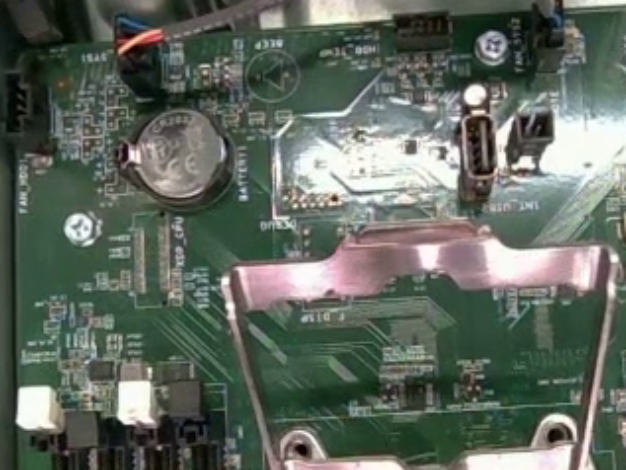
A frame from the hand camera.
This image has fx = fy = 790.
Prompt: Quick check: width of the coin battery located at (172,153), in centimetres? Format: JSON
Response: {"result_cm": 2.2}

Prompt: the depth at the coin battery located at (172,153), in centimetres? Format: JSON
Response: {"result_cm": 17.0}

